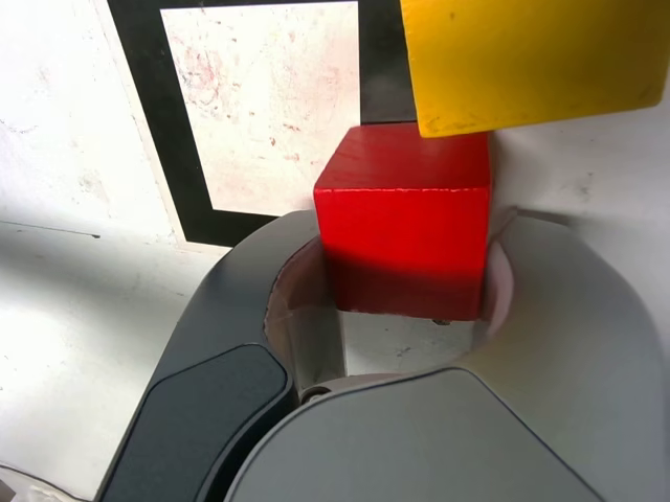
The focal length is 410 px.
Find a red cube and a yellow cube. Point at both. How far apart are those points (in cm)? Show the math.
Red cube: pixel (404, 225), depth ≈ 9.5 cm
Yellow cube: pixel (523, 58), depth ≈ 7.1 cm
Difference in the image plane ≈ 3.2 cm
Depth difference = 9.5 - 7.1 = 2.4 cm
Distance = √(difference in the image plane² + depth difference²) = √(3.2² + 2.4²) = 4.0 cm
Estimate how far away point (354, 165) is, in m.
0.102
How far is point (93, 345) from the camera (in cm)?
26.4
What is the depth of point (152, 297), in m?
0.213
